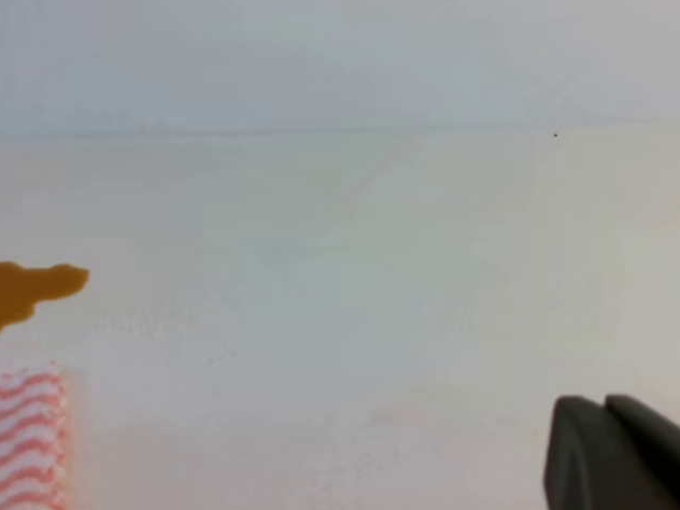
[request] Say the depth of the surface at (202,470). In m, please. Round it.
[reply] It's roughly 0.26 m from the lens.
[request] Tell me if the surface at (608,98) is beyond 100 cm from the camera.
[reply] no
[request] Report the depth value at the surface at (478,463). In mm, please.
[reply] That's 272 mm.
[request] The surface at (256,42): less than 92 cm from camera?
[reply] yes
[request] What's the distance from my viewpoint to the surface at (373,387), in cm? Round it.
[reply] Its depth is about 31 cm.
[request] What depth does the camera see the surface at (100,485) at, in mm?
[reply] Around 254 mm.
